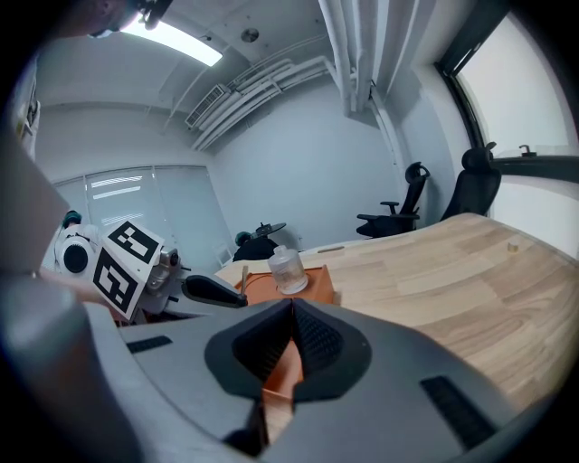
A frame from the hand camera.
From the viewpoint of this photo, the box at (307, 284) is 0.278 m away.
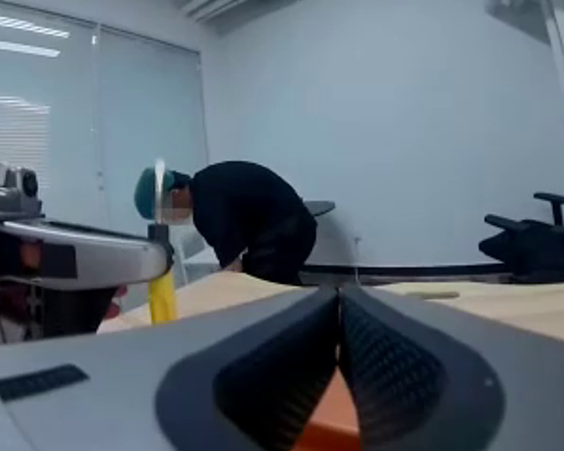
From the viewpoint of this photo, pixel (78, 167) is 1.918 m away.
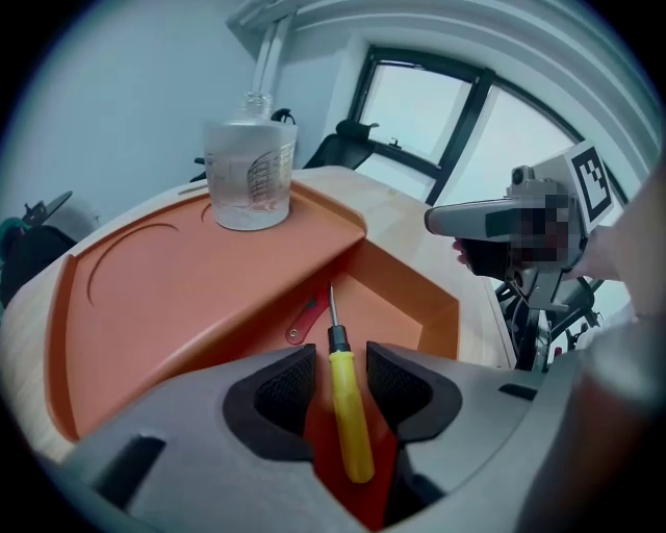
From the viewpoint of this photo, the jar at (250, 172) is 0.080 m away.
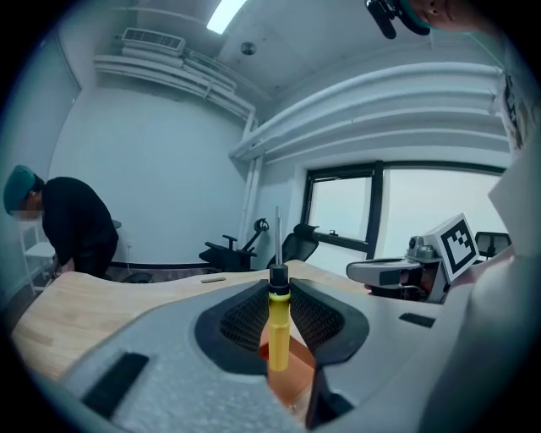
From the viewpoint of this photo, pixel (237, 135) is 2.029 m away.
